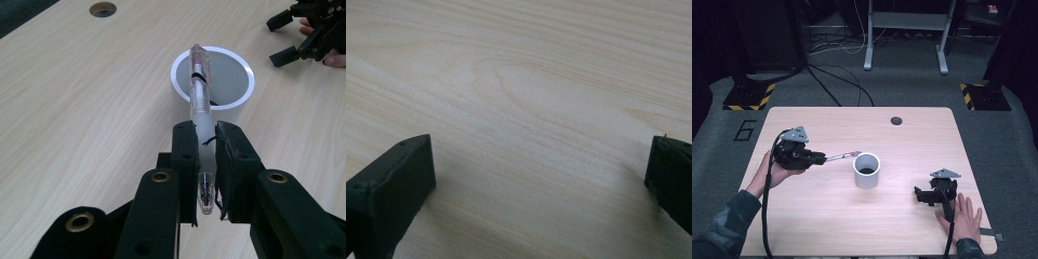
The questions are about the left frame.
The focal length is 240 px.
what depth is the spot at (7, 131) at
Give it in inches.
The camera's distance to the spot at (7, 131) comes out to 12.2 inches.

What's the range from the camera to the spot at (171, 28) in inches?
The z-distance from the camera to the spot at (171, 28) is 16.7 inches.

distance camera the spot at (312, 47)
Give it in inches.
The camera's distance to the spot at (312, 47) comes out to 12.9 inches.

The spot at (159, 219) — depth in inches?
From where the picture was taken, the spot at (159, 219) is about 2.2 inches away.

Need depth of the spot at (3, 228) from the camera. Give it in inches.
From the lens, the spot at (3, 228) is about 9.9 inches away.

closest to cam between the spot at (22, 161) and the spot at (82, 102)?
From the camera's viewpoint, the closer of the spot at (22, 161) and the spot at (82, 102) is the spot at (22, 161).

